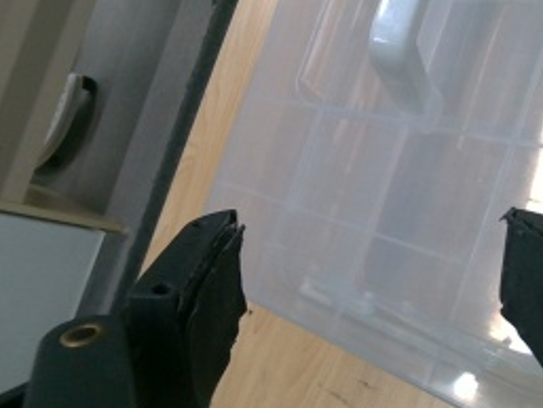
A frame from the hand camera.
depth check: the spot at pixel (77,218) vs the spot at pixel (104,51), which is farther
the spot at pixel (104,51)
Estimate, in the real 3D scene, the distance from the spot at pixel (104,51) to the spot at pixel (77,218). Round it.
0.8 m
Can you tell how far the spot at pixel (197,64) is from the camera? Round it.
1.5 m
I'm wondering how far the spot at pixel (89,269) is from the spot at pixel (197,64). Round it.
0.7 m
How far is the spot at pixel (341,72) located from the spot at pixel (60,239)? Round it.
1.2 m
